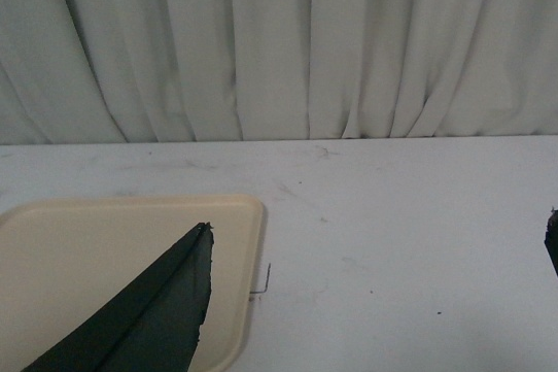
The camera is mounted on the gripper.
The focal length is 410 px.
In gripper coordinates, the offset from the fingertips to the plate at [102, 271] is 24.1 cm left, 26.1 cm down and 21.2 cm forward.
